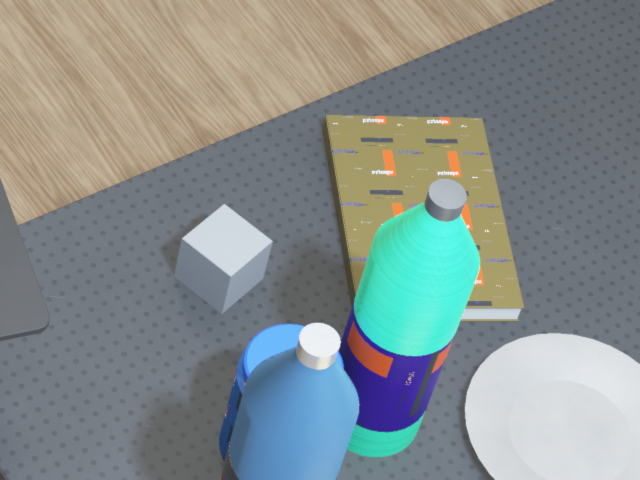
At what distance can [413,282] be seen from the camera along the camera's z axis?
172.5 centimetres

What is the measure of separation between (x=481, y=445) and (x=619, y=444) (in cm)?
13.2

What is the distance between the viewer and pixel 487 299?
6.602 ft

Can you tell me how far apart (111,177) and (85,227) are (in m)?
1.017

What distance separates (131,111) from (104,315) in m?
1.177

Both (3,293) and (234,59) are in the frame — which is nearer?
(3,293)

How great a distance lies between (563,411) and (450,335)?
0.222m

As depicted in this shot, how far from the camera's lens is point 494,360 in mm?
1977

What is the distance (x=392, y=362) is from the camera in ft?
5.904

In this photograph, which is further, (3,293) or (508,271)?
(508,271)

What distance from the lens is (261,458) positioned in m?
1.648

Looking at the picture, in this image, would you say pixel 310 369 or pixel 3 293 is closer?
pixel 310 369

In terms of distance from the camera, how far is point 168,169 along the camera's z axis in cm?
206.8

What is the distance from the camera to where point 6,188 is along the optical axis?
2.977m

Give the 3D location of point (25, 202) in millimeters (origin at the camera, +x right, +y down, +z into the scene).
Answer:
(-397, -51, 2968)

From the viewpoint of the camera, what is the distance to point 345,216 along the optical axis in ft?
6.703

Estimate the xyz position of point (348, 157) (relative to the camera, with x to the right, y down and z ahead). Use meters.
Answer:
(0.027, -0.078, 2.088)

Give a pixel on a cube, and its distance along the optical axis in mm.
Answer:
[222, 258], 1941 mm
